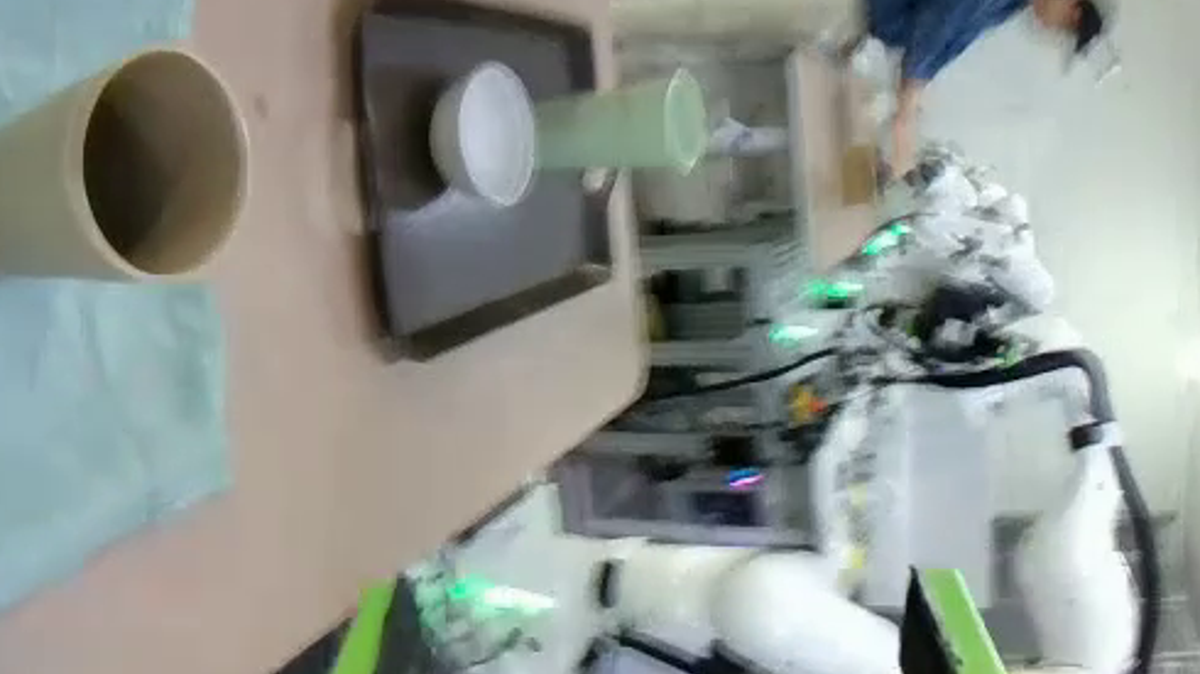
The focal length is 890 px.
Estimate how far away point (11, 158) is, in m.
0.26
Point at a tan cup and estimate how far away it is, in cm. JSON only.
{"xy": [121, 180], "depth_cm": 33.0}
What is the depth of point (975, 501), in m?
2.46
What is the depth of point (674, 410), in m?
2.66
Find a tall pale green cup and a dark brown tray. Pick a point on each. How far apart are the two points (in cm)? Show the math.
Tall pale green cup: pixel (647, 123), depth ~ 76.8 cm
Dark brown tray: pixel (464, 265), depth ~ 74.3 cm
Offset in the image plane ~ 20.2 cm
Depth offset = 76.8 - 74.3 = 2.5 cm
Distance = sqrt(offset in the image plane**2 + depth offset**2) = sqrt(20.2**2 + 2.5**2) = 20.4 cm
